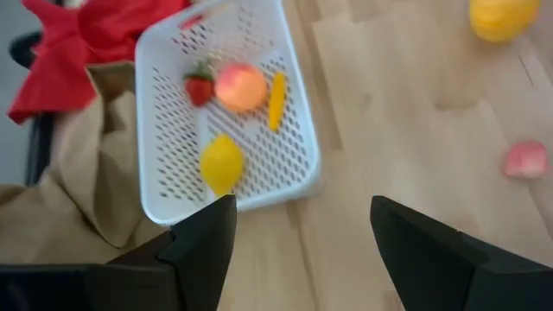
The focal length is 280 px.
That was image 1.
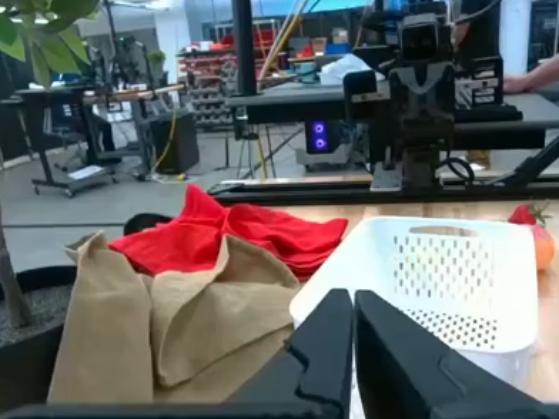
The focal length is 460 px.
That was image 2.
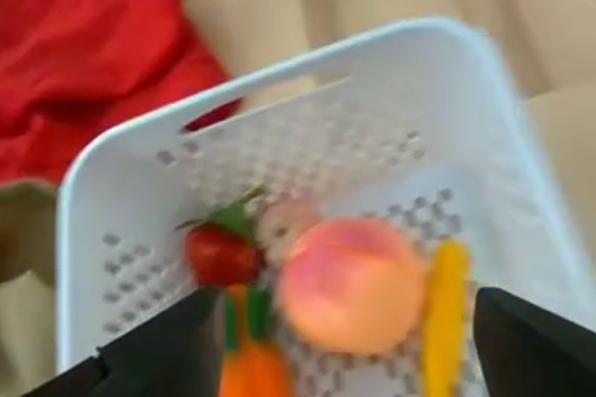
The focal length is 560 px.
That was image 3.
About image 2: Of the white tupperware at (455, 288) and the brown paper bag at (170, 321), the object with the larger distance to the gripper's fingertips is the white tupperware.
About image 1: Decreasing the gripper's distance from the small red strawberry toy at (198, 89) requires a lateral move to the left.
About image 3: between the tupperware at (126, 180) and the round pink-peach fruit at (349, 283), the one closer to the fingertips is the round pink-peach fruit.
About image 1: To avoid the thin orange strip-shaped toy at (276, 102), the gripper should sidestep right.
